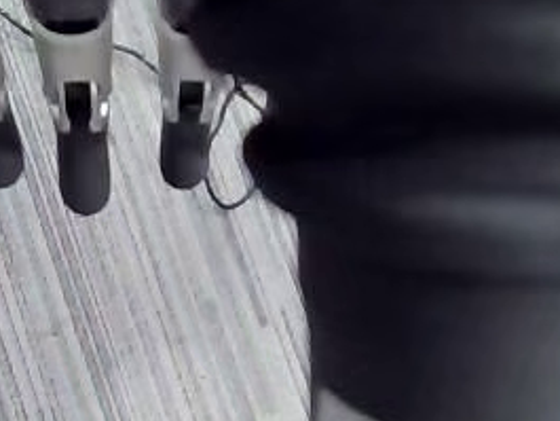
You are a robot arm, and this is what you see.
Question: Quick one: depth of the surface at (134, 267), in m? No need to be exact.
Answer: roughly 0.69m

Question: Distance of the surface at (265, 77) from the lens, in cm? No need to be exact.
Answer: roughly 6cm

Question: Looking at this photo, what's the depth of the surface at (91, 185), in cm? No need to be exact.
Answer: roughly 18cm

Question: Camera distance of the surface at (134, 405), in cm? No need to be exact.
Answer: roughly 63cm

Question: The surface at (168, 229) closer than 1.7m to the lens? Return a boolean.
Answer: true

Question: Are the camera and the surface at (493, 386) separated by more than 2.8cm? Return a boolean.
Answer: true

